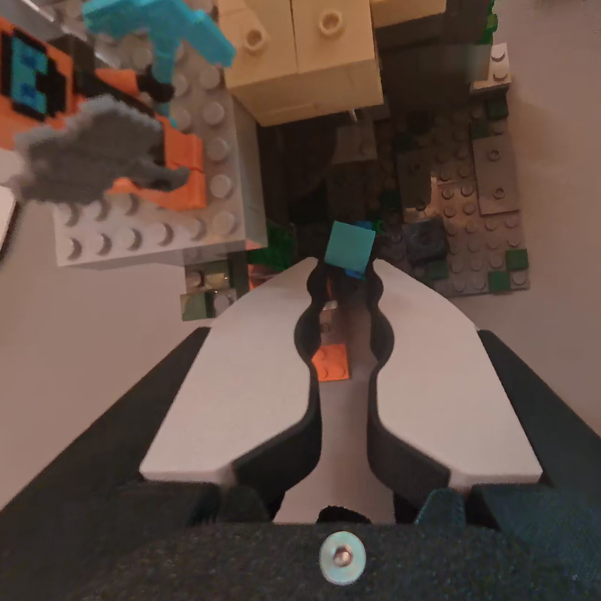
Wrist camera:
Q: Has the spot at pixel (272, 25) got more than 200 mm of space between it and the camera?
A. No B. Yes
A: A.
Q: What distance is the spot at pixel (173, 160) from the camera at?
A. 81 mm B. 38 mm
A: A.
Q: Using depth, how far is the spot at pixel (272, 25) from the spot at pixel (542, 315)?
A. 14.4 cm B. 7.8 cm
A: A.
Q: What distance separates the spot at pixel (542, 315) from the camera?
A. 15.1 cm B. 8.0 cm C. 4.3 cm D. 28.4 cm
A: A.
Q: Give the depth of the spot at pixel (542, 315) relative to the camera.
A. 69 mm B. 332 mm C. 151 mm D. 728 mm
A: C.
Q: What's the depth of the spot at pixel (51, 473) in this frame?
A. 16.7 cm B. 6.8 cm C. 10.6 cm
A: B.
